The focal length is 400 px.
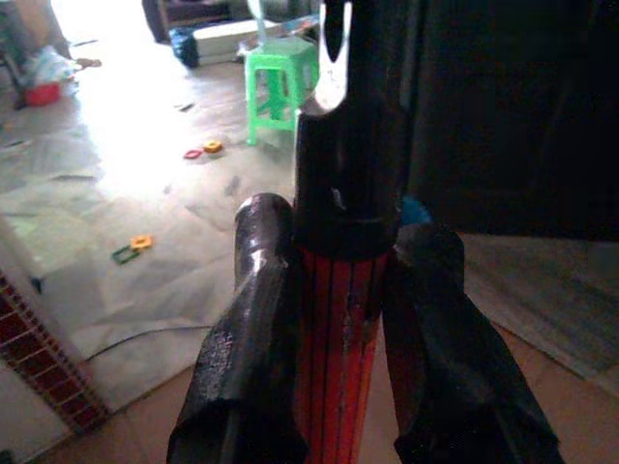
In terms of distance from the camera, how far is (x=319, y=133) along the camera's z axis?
0.068 m

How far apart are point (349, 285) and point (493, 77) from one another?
3.592 feet

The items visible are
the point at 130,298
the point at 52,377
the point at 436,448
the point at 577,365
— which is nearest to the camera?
the point at 436,448

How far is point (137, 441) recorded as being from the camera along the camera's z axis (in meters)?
0.842

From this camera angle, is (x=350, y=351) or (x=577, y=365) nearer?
(x=350, y=351)

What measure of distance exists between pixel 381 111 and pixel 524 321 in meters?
1.111

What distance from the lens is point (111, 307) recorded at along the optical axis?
3.683 feet

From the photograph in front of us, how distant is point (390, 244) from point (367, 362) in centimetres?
3.9

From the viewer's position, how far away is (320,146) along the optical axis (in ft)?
0.227

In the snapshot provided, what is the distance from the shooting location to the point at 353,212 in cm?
7.1

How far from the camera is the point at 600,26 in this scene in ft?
2.963

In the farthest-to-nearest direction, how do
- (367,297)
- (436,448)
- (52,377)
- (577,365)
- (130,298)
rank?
(130,298), (577,365), (52,377), (367,297), (436,448)

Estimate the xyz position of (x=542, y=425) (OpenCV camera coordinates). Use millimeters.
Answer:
(35, 31, 61)

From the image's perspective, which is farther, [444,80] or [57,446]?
[444,80]

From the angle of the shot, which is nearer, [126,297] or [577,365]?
[577,365]

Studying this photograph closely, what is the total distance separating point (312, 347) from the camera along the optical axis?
0.316 feet

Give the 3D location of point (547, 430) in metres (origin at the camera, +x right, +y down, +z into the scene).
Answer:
(0.036, 0.031, 0.061)

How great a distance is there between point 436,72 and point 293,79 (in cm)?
77.7

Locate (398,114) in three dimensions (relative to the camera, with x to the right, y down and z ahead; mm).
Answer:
(14, -19, 66)

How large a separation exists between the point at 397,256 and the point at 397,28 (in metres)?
0.042

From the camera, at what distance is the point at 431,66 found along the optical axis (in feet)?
3.293

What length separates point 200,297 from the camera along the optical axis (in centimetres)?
114.0

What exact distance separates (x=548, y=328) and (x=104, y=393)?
3.585ft
